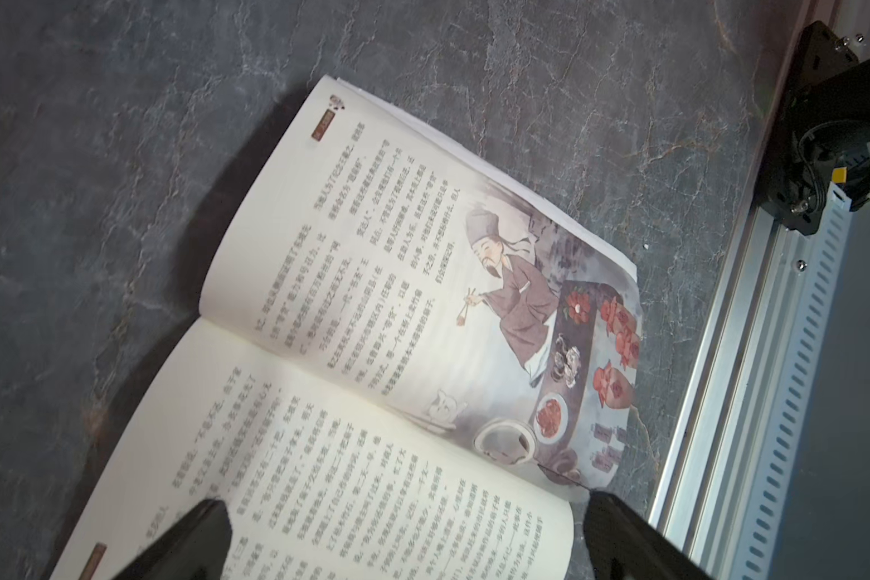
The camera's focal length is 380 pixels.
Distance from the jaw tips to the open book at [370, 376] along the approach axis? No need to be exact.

~11 centimetres

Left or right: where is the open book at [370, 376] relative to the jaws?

left

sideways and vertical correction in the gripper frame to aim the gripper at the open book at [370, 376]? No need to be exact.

left by 2 centimetres / down by 4 centimetres

